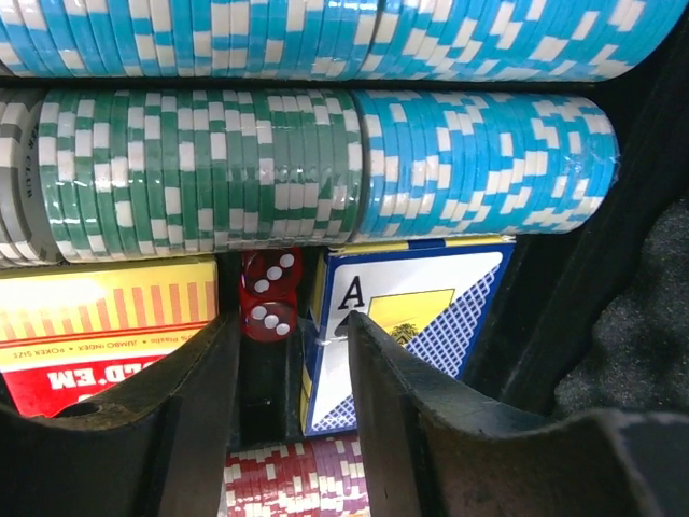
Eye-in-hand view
Laterally, the red die near (270, 266) lies away from the gripper tips by 0.5 centimetres left.
The approach depth from the fingertips to the red die near (270, 266) is about 1.2 centimetres.
